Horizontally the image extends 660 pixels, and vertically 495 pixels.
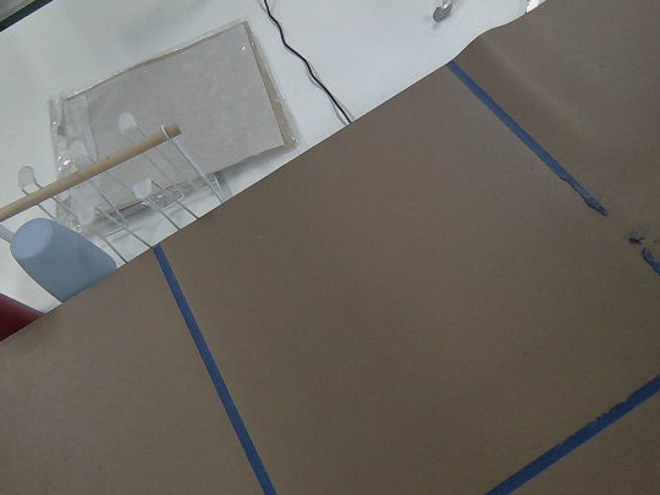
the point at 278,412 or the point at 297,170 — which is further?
the point at 297,170

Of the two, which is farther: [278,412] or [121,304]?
[121,304]

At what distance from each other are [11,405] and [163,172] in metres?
0.35

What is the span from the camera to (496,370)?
507mm

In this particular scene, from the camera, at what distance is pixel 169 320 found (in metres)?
0.61

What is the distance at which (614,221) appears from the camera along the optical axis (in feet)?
1.77

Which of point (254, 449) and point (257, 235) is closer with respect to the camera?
point (254, 449)

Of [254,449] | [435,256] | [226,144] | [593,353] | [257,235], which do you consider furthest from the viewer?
[226,144]

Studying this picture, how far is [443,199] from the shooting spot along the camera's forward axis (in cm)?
58.9

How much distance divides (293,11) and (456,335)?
0.62 meters

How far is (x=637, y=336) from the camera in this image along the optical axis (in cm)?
49.1

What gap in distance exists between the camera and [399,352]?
1.754ft

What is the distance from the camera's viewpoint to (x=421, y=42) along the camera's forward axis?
82.2cm

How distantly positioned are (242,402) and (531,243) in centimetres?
31.8

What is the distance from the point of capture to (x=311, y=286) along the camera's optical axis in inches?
22.99

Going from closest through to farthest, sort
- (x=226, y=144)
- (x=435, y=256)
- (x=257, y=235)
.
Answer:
(x=435, y=256), (x=257, y=235), (x=226, y=144)

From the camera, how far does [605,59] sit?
61.6 cm

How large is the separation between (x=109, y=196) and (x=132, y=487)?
0.42m

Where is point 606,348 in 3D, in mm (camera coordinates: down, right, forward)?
(89, 242, 493)

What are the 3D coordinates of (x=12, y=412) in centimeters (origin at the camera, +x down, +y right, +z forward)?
(17.3, -33.3, 60.3)

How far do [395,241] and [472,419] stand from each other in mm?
189

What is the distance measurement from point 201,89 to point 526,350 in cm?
61.8

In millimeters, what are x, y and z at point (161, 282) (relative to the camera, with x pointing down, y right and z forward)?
(39, -184, 628)
